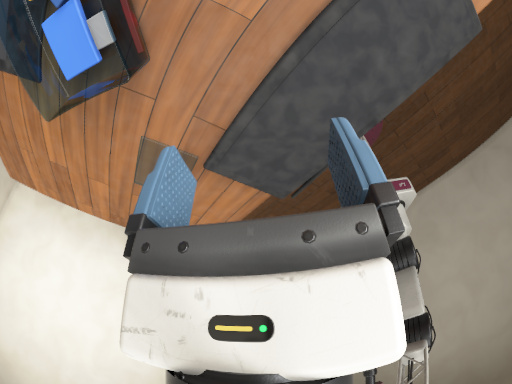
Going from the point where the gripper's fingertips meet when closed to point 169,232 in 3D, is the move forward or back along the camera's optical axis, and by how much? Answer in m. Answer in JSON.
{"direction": "back", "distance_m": 0.056}

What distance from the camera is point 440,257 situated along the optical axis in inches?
56.47

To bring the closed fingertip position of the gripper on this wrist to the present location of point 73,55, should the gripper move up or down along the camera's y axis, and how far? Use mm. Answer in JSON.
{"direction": "up", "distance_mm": 196}

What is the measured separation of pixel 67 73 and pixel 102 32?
10.4 cm

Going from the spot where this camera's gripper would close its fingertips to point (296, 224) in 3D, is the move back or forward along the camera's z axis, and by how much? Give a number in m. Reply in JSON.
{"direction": "back", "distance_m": 0.063}

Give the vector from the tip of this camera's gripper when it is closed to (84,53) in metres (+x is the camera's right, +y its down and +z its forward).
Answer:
(-0.270, -0.194, 0.063)

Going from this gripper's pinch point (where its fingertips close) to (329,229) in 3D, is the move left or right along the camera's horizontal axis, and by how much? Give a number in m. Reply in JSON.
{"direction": "right", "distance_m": 0.024}

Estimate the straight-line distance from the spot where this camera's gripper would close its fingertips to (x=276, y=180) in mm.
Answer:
368

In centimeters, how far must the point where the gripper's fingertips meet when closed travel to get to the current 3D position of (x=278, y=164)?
32.7

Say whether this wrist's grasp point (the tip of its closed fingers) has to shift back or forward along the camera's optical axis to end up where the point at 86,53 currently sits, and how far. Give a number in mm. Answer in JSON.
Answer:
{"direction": "forward", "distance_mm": 64}

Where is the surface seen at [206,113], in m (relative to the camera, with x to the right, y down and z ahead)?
(-0.092, -0.146, 0.359)

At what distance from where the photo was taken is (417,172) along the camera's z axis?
162.9 cm

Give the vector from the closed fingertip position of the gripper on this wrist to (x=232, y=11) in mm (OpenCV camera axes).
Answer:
(-33, -232, 85)

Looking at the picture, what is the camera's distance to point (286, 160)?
44.0cm

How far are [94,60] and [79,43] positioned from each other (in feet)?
0.144

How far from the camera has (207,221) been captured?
0.685 meters

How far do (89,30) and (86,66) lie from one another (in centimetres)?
6.3

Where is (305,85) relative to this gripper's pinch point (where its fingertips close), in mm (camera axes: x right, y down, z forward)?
(82, -149, 171)

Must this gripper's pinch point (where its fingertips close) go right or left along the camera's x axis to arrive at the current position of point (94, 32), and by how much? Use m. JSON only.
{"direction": "left", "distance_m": 0.245}

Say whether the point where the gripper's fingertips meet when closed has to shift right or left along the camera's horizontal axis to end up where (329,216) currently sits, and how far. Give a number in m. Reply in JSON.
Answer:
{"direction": "right", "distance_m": 0.025}
